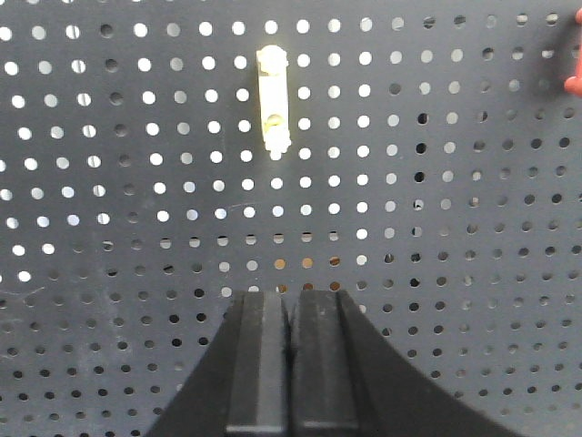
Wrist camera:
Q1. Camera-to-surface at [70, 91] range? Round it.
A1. Roughly 23cm

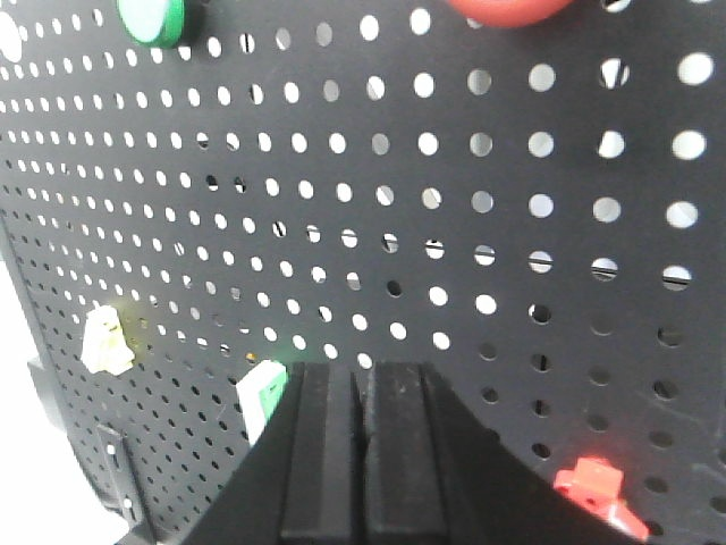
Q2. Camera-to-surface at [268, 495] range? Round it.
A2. Roughly 7cm

